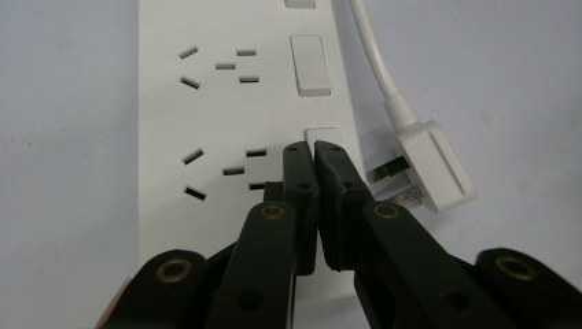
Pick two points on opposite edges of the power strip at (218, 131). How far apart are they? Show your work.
Actual size ≈ 8.2 cm
Edge pixels: (139, 131), (354, 131)
Size in pixels = 354 − 139 = 215 px
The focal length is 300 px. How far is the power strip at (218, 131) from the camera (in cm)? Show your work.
Depth = focal length × actual size ÷ size in pixels = 300 × 8.2 ÷ 215 = 11.4 cm
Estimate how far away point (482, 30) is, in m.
0.178
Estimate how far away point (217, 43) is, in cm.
12.4
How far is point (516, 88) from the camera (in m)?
0.171
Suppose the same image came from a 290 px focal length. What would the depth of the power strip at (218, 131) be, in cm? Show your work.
Depth = focal length × actual size ÷ size in pixels = 290 × 8.2 ÷ 215 = 11.1 cm
